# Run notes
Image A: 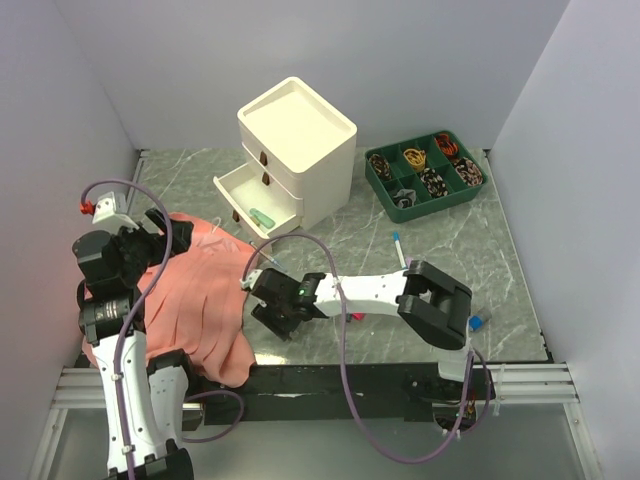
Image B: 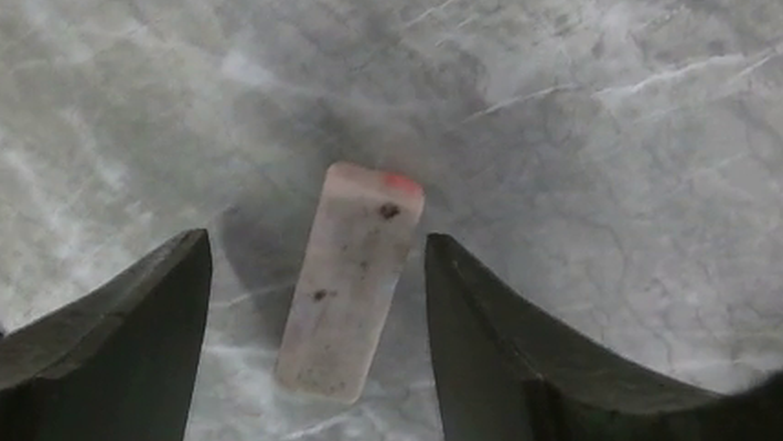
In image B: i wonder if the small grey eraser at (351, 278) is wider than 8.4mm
yes
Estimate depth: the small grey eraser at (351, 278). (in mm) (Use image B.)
The z-distance from the camera to the small grey eraser at (351, 278) is 150mm.
